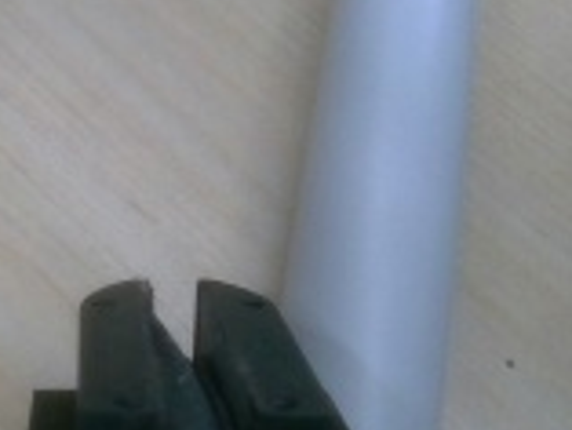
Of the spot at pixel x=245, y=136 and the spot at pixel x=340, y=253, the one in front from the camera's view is the spot at pixel x=340, y=253.
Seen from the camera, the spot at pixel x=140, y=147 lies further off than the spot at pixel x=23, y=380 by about 2.2 cm.
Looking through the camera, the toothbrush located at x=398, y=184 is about 14.0 cm away.
